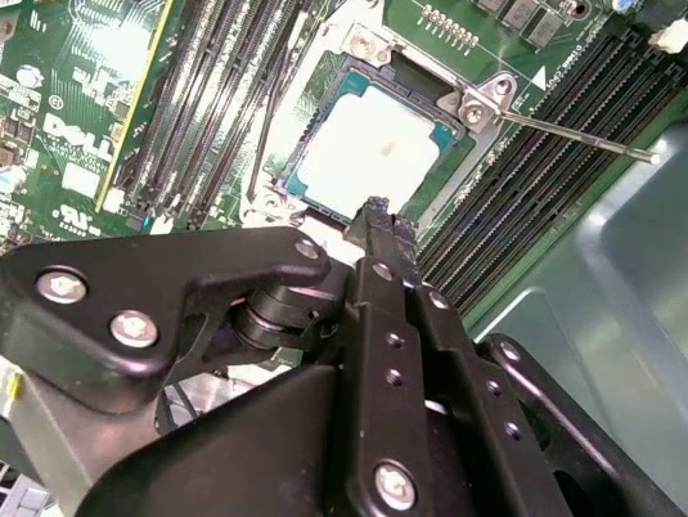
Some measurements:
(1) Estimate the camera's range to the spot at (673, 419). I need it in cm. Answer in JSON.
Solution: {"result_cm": 14.4}
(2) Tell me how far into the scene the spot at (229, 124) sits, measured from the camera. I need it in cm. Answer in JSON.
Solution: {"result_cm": 19.0}
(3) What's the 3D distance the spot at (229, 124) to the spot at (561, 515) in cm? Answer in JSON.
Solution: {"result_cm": 16.5}
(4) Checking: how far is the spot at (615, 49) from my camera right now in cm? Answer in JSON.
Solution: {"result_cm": 17.5}
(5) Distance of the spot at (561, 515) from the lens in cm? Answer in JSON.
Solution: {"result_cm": 6.9}
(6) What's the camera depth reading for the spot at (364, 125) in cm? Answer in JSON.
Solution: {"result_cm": 18.4}
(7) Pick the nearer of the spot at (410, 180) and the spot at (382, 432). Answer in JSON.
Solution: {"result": "spot at (382, 432)"}
